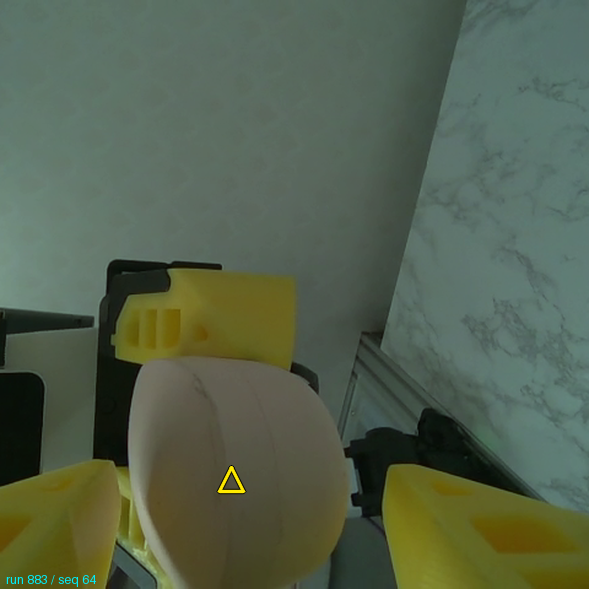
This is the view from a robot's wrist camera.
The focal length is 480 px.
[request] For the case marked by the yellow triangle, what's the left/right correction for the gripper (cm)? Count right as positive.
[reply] -0.4
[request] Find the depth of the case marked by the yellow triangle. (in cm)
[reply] 7.0
